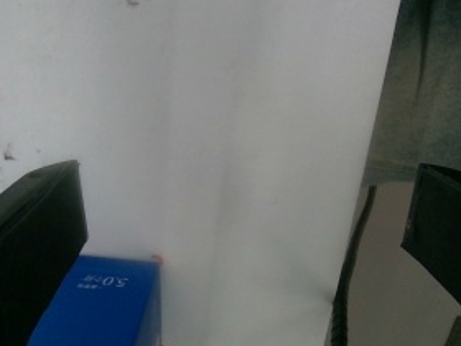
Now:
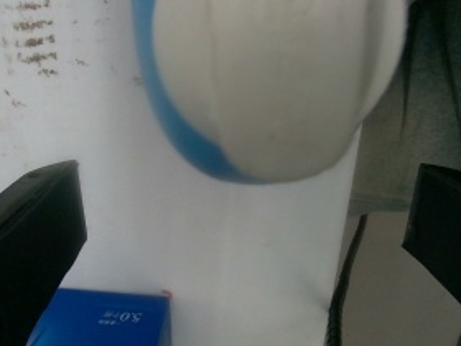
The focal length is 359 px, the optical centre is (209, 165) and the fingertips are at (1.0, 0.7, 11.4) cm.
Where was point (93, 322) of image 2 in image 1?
[72, 286]
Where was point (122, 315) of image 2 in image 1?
[105, 279]
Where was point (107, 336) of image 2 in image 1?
[89, 304]
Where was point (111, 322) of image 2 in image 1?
[92, 286]
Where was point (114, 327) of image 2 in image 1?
[96, 292]
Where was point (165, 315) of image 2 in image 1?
[154, 284]
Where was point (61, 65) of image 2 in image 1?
out of view
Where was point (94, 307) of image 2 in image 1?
[75, 271]
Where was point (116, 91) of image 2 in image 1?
[104, 13]
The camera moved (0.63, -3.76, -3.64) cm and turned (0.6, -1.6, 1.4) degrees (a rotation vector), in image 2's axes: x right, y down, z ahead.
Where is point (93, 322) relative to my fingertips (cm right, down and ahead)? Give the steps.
Match in image 1: (72, 286)
Lens distortion: small
Without the rotation = (72, 286) rotated by (-0.6, 1.6, -1.4) degrees = (86, 292)
Parallax in y = 292 - 322 = -30 px
Pixels from centre = 292 - 165 = 127 px
Depth = (focal length × move down - pixels from centre × move ahead) / parallax = (359 × (-3.76) - 127 × (-3.64)) / (-30) = (-1349.84 - (-462.28)) / (-30) = -887.56 / (-30) = 29.6 cm
Right of the camera ≈ -9.7 cm
Down from the camera ≈ 13.1 cm
Offset = (right, down, depth) - fingertips = (-9.7, 13.1, 29.6) - (1.0, 0.7, 11.4) = (-10.7, 12.4, 18.2) cm
Between the fingers? no
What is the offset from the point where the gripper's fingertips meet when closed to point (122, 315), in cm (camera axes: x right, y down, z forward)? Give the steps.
Match in image 1: (105, 279)
Lens distortion: small
Without the rotation = (105, 279) rotated by (-0.6, 1.6, -1.4) degrees = (118, 285)
Parallax in y = 285 - 315 = -30 px
Pixels from centre = 285 - 165 = 120 px
Depth = (focal length × move down - pixels from centre × move ahead) / parallax = (359 × (-3.76) - 120 × (-3.64)) / (-30) = (-1349.84 - (-436.8)) / (-30) = -913.04 / (-30) = 30.4 cm
Right of the camera = (x - centre x) × depth / focal length = (122 - 209) × 30.4 / 359 = -7.4 cm
Down from the camera = (y - centre y) × depth / focal length = (315 - 165) × 30.4 / 359 = 12.7 cm
Offset = (right, down, depth) - fingertips = (-7.4, 12.7, 30.4) - (1.0, 0.7, 11.4) = (-8.4, 12.0, 19.0) cm
Between the fingers? no
